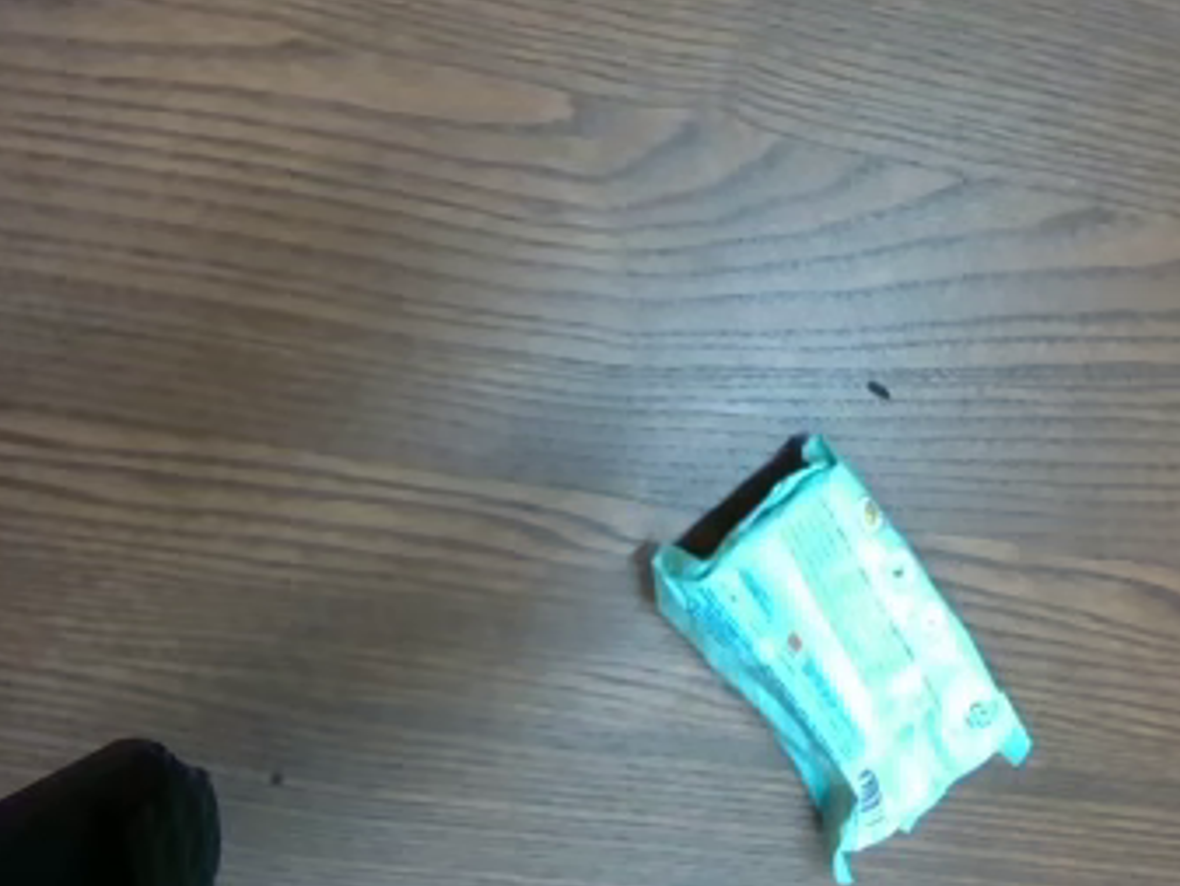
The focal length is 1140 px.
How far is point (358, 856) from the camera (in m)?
0.340
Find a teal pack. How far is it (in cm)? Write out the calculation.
Position in the image: (814, 614)
Edges: (743, 512), (932, 802)
Apparent size = √((932 − 743)² + (802 − 512)²) = 346 px
Actual size ≈ 11.0 cm
Depth = focal length × actual size ÷ apparent size = 1140 × 11.0 ÷ 346 = 36.2 cm
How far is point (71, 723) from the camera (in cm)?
32.5
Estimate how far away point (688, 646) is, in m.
0.360
